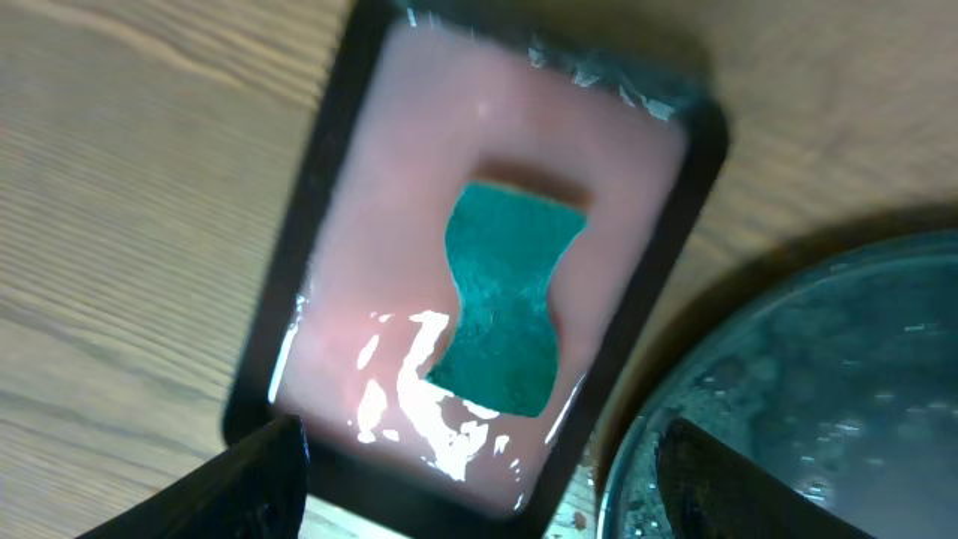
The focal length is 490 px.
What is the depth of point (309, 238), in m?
0.27
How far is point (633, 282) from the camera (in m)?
0.27
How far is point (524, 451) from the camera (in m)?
0.29
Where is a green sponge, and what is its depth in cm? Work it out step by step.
Location: (514, 229)
Endpoints: (482, 405), (522, 192)
Apparent size = sqrt((522 - 482)^2 + (405 - 192)^2) = 217 px
Actual size: about 11.4 cm
Depth = focal length * actual size / apparent size = 490 * 11.4 / 217 = 25.7 cm
